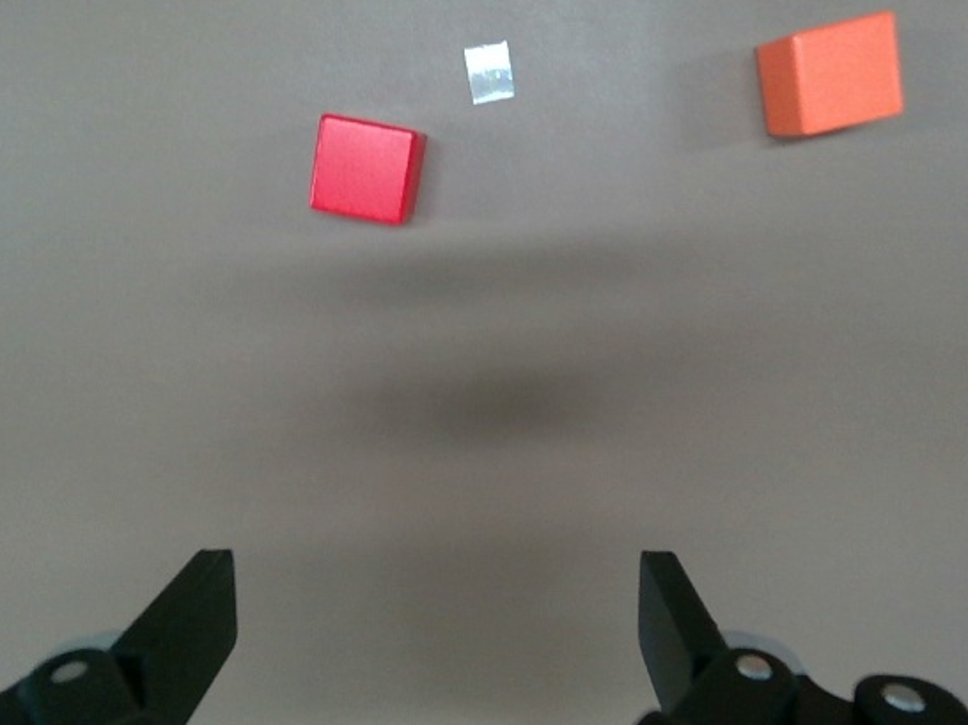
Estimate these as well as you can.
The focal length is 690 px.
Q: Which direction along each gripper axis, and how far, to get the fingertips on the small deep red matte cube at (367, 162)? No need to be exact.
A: left by 5cm, up by 12cm and forward by 20cm
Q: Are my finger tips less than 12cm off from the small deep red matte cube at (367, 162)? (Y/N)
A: N
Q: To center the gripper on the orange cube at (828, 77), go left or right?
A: right
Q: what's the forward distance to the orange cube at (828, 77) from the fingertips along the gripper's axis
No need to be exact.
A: approx. 19cm
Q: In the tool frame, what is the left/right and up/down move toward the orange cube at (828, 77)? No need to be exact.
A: right by 18cm and up by 16cm
